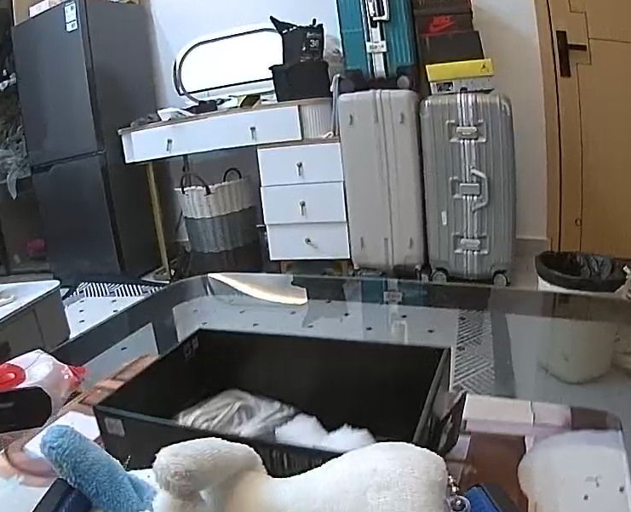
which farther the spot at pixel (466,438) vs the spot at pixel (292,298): The spot at pixel (292,298)
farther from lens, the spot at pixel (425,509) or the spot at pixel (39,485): The spot at pixel (39,485)
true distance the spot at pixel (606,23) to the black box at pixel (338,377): 232 centimeters
